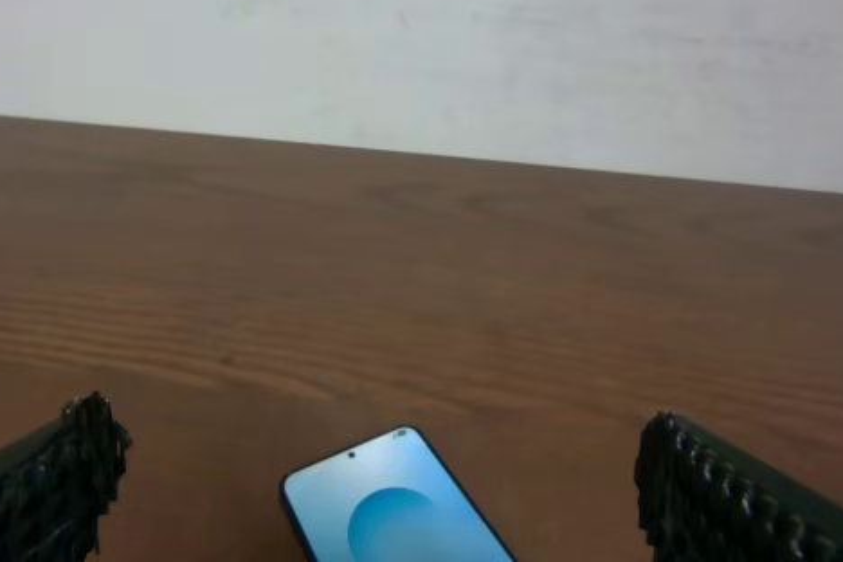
1. In the camera's picture, would you move the gripper up or down to point at the phone near (377, 501)?
down
2. For this image, determine the depth of the phone near (377, 501). Use centimetres.
approximately 26.1 centimeters
